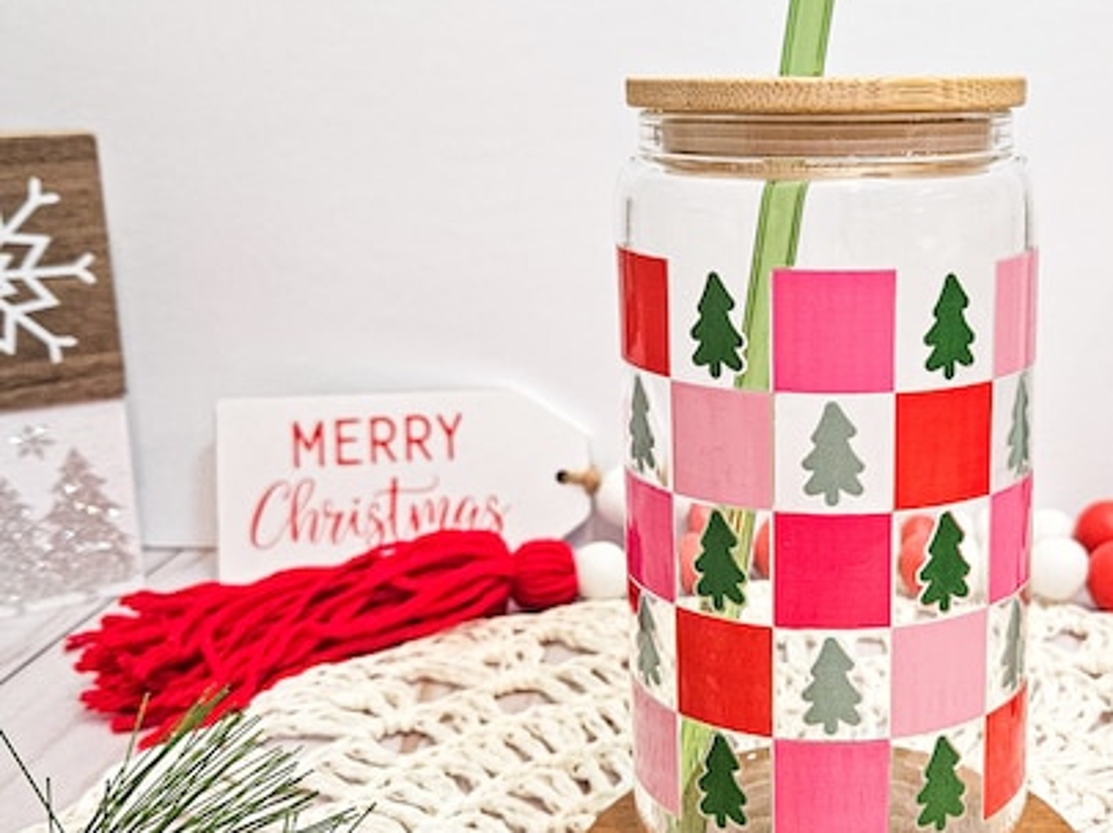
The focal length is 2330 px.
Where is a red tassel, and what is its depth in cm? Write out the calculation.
Location: (303, 619)
Edge pixels: (83, 669), (567, 553)
Span in the image = √((567 - 83)² + (669 - 553)²) = 498 px
True span ≈ 11.9 cm
Depth = focal length × true span / span in the image = 2330 × 11.9 / 498 = 55.7 cm
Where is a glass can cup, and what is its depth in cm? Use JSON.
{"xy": [825, 490], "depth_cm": 39.6}
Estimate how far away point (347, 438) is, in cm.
63.1
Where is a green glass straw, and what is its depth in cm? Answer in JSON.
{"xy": [795, 64], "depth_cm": 40.6}
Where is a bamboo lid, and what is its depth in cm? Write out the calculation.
Location: (828, 94)
Edge pixels: (625, 94), (1023, 94)
Span in the image = 1023 - 625 = 398 px
True span ≈ 6.5 cm
Depth = focal length × true span / span in the image = 2330 × 6.5 / 398 = 38.1 cm
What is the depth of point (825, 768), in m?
0.403
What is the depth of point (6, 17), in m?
0.622
